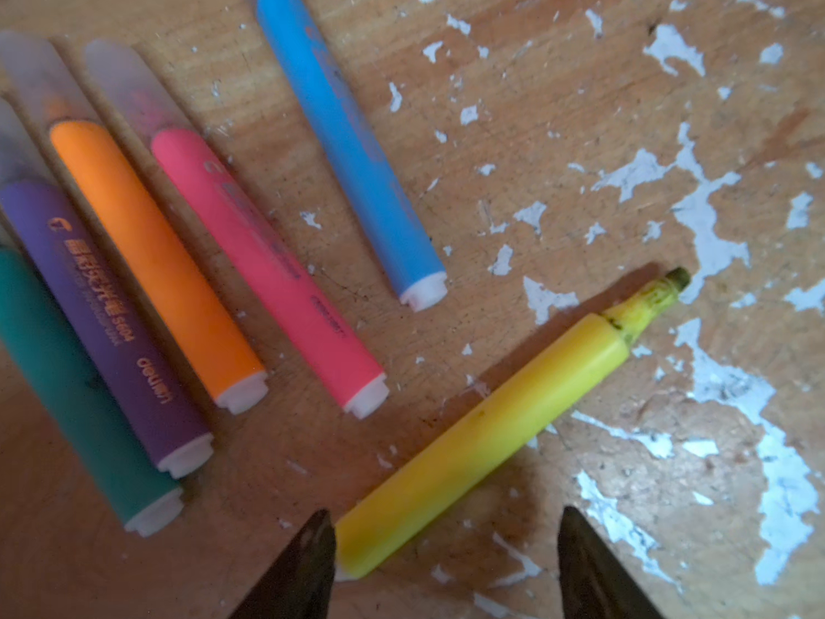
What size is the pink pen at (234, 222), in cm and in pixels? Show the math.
Real size ~ 15.2 cm
Edges: (96, 40), (376, 408)
Size in the image = sqrt((376 - 96)**2 + (408 - 40)**2) = 462 px
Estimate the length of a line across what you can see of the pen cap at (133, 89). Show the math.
Real size ~ 1.6 cm
Edges: (113, 105), (153, 74)
Size in the image = sqrt((153 - 113)**2 + (105 - 74)**2) = 51 px
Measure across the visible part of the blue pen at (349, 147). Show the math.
Real size ~ 1.4 cm
Edges: (328, 158), (373, 135)
Size in the image = sqrt((373 - 328)**2 + (158 - 135)**2) = 51 px
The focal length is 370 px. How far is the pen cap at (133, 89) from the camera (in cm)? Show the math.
Depth = focal length * real size / size in the image = 370 * 1.6 / 51 = 11.6 cm
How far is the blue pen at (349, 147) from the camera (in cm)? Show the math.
Depth = focal length * real size / size in the image = 370 * 1.4 / 51 = 10.2 cm
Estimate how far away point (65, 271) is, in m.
0.11
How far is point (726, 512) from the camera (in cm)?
10.5
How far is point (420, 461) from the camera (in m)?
0.10
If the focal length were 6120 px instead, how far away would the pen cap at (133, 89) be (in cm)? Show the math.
Depth = focal length * real size / size in the image = 6120 * 1.6 / 51 = 192.0 cm
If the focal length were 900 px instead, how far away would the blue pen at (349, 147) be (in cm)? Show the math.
Depth = focal length * real size / size in the image = 900 * 1.4 / 51 = 24.7 cm
